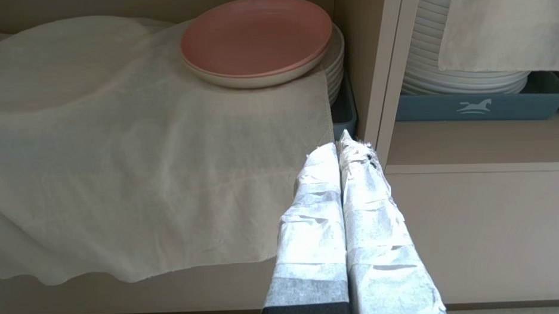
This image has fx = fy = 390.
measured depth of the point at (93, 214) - 49.0 cm.
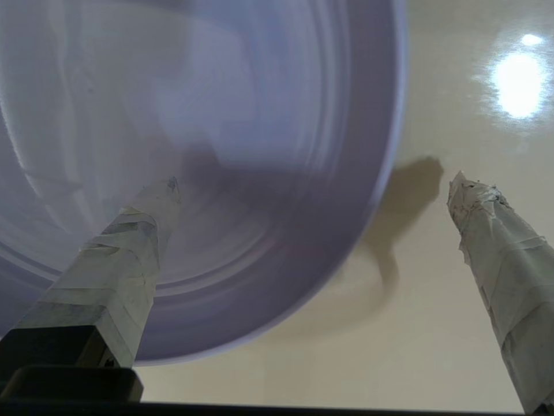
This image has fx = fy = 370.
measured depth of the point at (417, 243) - 14.0 cm.
